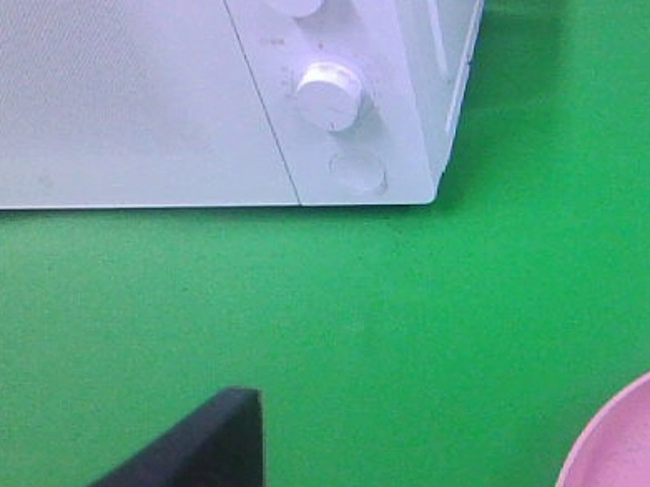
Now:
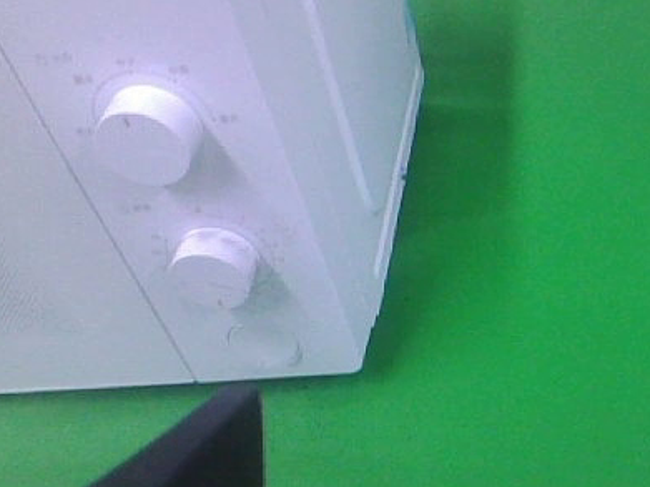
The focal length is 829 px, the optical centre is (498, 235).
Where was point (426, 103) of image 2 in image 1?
[489, 9]
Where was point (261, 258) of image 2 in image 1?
[365, 92]
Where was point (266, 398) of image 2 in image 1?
[357, 224]
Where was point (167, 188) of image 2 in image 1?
[299, 25]
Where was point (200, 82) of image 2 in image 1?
out of view
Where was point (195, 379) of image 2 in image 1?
[300, 202]
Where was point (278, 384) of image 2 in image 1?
[366, 212]
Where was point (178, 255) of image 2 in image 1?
[303, 81]
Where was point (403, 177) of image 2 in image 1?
[468, 62]
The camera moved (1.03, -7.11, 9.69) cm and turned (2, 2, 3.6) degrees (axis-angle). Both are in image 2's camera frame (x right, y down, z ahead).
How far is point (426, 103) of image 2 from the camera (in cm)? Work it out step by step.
Same point in image 1: (489, 9)
Lens distortion: small
With the camera's turn undone = (489, 9) rotated by (-2, -2, -3.6) degrees = (447, 41)
Shift in y = 41 - 103 = -62 px
Pixels from centre = 41 - 235 = -194 px
Depth = (focal length * move down - pixels from centre * move ahead) / shift = (829 * (-7.11) - (-194) * 9.69) / (-62) = (-5894.19 - (-1879.86)) / (-62) = -4014.33 / (-62) = 64.7 cm
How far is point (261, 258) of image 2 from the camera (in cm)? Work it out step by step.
Same point in image 1: (365, 92)
Lens distortion: small
With the camera's turn undone = (365, 92) rotated by (-2, -2, -3.6) degrees = (328, 130)
Shift in y = 130 - 258 = -128 px
Pixels from centre = 130 - 235 = -105 px
Depth = (focal length * move down - pixels from centre * move ahead) / shift = (829 * (-7.11) - (-105) * 9.69) / (-128) = (-5894.19 - (-1017.45)) / (-128) = -4876.74 / (-128) = 38.1 cm
